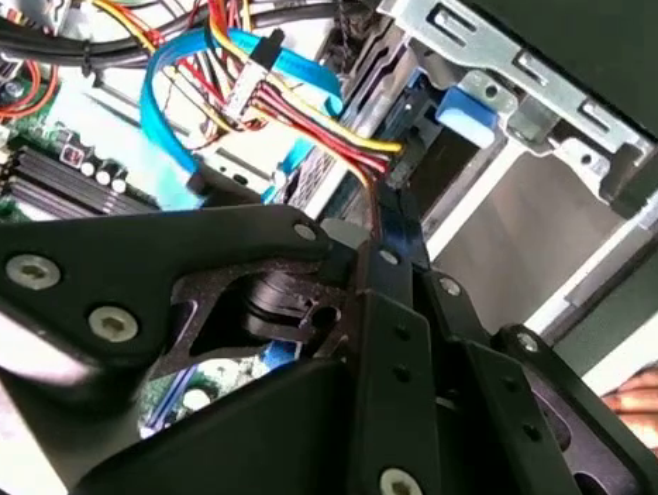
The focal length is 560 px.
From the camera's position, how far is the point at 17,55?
23.1 cm

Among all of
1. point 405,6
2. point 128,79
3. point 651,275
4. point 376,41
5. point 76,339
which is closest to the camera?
point 76,339

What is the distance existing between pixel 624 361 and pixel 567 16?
0.349 m

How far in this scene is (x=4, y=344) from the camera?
0.220ft

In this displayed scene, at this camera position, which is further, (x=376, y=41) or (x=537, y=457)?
(x=376, y=41)

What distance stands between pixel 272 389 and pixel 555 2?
10.6 centimetres

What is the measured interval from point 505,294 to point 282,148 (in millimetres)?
150

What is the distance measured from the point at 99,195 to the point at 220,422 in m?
0.280

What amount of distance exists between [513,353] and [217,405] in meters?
0.067

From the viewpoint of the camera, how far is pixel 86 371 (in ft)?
0.217

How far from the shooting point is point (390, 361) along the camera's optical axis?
0.280 ft

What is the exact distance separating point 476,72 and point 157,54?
0.083m

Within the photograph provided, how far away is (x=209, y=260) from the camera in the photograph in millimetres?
93

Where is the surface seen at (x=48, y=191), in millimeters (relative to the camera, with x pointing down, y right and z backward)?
(-32, -159, -321)

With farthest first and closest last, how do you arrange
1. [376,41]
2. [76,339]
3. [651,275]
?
[376,41] > [651,275] > [76,339]

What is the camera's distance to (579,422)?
0.104m

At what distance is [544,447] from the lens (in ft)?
0.269

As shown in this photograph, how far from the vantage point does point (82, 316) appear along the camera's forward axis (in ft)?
0.229

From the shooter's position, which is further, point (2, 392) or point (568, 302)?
point (568, 302)

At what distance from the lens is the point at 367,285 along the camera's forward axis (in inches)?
4.17

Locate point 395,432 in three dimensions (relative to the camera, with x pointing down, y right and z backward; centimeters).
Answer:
(2.4, 0.9, -7.2)

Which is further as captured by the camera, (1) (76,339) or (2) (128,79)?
(2) (128,79)

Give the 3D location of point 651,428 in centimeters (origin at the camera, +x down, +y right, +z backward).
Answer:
(12.7, 22.6, -37.7)
